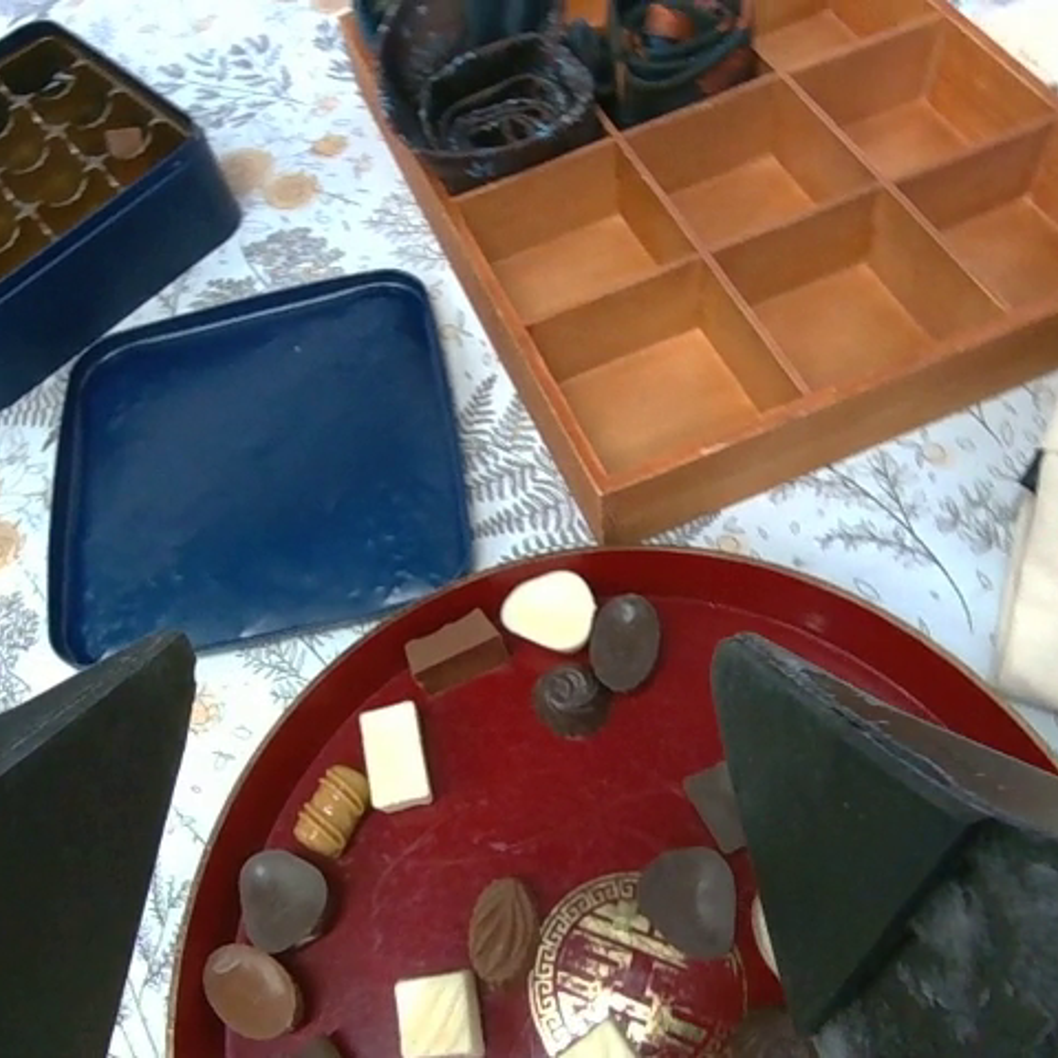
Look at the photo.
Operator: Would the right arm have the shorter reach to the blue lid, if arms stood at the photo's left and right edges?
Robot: No
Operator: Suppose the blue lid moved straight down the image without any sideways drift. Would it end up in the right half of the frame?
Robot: No
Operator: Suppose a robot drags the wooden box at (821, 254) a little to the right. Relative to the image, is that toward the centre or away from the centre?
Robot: Away from the centre
